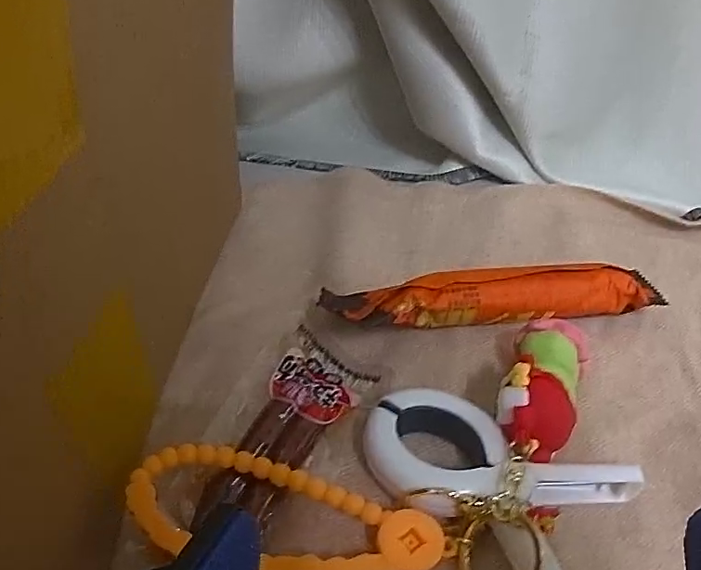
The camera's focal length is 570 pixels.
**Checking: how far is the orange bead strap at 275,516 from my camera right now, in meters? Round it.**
In camera coordinates, the orange bead strap at 275,516 has a depth of 0.17 meters.

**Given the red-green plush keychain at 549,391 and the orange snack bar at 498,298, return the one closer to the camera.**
Between the red-green plush keychain at 549,391 and the orange snack bar at 498,298, the one that comes first in depth is the red-green plush keychain.

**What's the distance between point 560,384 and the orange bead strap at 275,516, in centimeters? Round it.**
The direct distance between point 560,384 and the orange bead strap at 275,516 works out to 10 centimeters.

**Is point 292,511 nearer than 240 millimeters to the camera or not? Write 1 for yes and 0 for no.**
1

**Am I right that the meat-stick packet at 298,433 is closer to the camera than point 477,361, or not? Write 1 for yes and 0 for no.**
1

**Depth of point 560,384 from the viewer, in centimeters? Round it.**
Measured from the camera, point 560,384 is 17 centimeters away.

